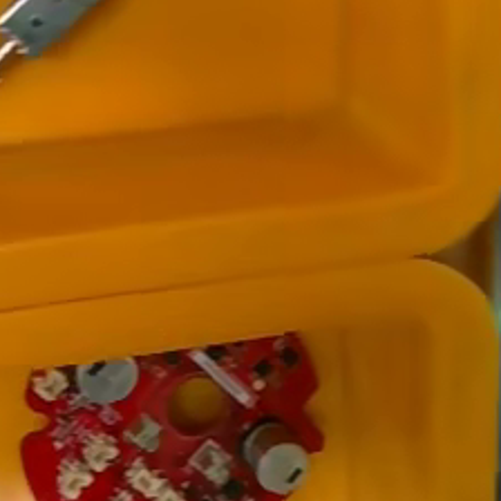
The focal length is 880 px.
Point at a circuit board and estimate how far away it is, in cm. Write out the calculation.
Location: (119, 461)
Edge pixels: (27, 478), (322, 437)
Size in pixels = √((322 - 27)² + (478 - 437)²) = 298 px
Real size ≈ 9.3 cm
Depth = focal length · real size / size in pixels = 880 · 9.3 / 298 = 27.5 cm
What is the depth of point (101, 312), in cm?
19.4
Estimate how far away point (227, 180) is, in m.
0.21
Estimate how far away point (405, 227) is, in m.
0.20
